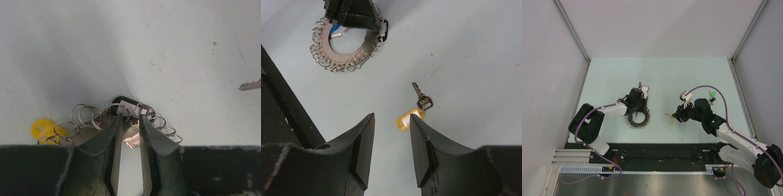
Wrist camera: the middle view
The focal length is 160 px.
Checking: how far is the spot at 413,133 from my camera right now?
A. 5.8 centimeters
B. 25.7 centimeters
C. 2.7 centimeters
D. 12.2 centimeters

D. 12.2 centimeters

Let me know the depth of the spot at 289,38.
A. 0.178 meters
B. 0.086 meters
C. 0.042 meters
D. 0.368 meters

D. 0.368 meters

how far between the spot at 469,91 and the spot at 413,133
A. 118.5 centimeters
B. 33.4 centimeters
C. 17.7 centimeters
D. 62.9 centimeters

C. 17.7 centimeters

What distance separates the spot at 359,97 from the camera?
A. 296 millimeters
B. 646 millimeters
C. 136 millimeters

A. 296 millimeters

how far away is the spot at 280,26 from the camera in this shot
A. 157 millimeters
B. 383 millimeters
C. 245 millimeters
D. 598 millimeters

B. 383 millimeters

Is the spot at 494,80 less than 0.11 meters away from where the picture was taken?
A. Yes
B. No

B. No

